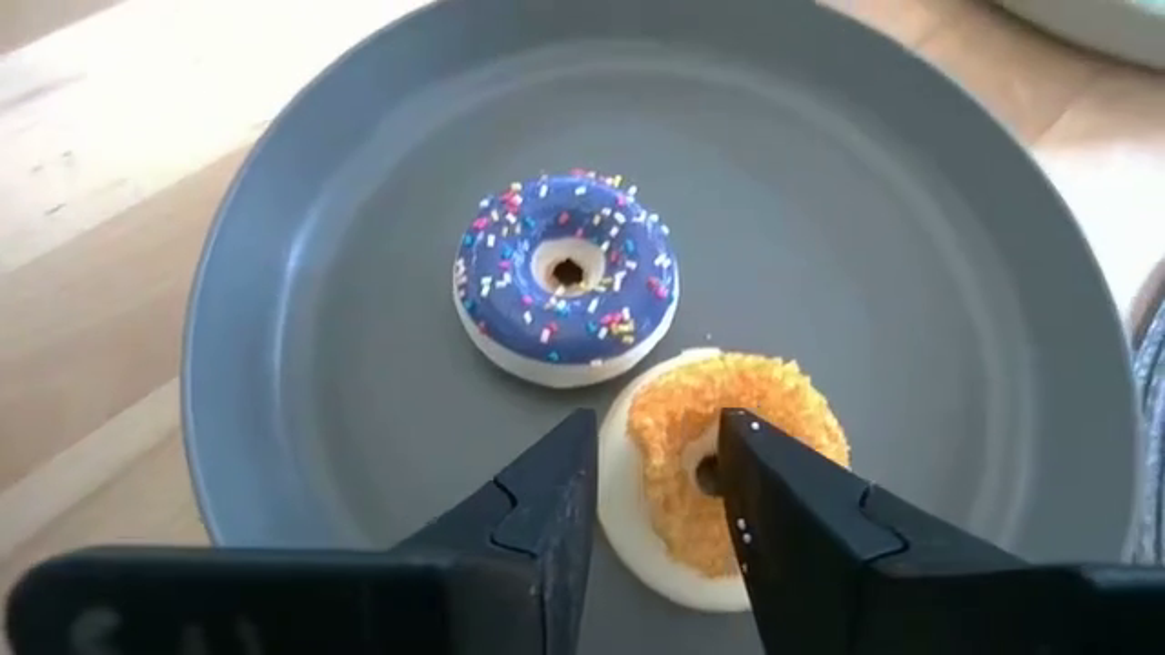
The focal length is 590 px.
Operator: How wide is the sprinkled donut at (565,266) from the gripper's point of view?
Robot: Around 5 centimeters, I'd say.
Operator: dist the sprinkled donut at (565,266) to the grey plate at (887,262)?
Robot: My estimate is 9 centimeters.
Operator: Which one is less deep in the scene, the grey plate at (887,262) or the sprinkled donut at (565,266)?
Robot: Looks like the sprinkled donut.
